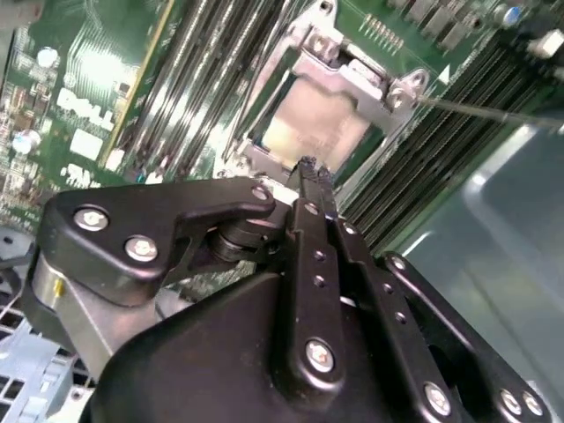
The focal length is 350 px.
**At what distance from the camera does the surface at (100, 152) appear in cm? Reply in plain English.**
It's roughly 17.9 centimetres from the lens.

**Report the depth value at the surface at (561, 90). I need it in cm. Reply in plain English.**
17.0 centimetres from the camera.

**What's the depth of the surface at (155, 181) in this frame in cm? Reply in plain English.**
17.3 centimetres or so.

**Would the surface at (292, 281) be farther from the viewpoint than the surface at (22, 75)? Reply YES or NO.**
NO

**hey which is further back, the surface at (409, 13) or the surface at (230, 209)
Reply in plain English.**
I'd go with the surface at (409, 13).

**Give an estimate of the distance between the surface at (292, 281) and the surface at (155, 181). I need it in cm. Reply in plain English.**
About 11.8 centimetres, straight-line.

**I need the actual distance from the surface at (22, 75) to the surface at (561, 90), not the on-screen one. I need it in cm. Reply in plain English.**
Just about 25.6 centimetres.

